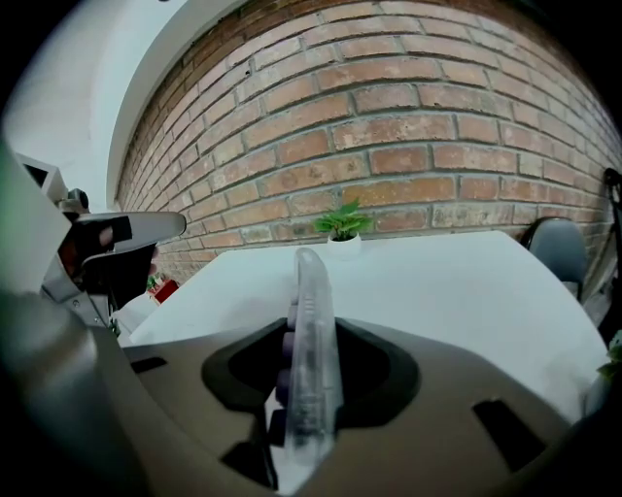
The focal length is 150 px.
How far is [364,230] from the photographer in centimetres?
30.0

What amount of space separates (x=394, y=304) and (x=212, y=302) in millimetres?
307

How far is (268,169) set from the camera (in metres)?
0.293

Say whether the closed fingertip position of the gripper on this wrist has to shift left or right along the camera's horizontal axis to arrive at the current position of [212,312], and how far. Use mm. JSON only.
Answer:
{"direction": "left", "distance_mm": 169}

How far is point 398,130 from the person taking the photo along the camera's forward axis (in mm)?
190

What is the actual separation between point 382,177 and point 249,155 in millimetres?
286

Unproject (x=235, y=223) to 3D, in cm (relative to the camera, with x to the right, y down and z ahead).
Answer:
(-21.8, -6.8, 39.6)

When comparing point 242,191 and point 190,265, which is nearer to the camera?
point 242,191

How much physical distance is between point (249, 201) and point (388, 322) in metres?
0.375

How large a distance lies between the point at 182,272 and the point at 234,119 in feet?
2.949

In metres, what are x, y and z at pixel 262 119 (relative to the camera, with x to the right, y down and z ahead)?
(-0.099, -0.265, 0.240)

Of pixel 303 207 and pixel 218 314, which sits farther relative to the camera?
pixel 303 207

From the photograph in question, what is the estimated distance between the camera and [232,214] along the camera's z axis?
0.382 meters

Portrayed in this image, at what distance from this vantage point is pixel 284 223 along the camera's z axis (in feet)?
1.146

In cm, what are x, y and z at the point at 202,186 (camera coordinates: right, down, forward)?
(-32.7, -18.3, 36.8)

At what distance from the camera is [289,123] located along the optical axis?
0.234 meters

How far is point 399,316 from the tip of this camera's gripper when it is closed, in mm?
119

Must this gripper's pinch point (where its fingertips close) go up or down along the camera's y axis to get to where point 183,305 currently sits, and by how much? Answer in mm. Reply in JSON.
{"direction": "down", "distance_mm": 75}

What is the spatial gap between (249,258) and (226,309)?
166 millimetres

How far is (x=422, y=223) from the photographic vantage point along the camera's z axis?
0.834ft

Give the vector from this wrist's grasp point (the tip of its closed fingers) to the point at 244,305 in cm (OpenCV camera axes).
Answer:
(-10.4, 4.4, 11.7)

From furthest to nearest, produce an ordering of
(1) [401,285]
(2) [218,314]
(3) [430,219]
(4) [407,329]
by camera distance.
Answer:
(3) [430,219]
(2) [218,314]
(1) [401,285]
(4) [407,329]

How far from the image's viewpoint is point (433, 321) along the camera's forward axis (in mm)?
124

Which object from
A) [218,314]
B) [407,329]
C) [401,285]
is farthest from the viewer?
[218,314]

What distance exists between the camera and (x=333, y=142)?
233mm

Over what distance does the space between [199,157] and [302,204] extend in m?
0.342

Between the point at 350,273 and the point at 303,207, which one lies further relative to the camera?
the point at 303,207
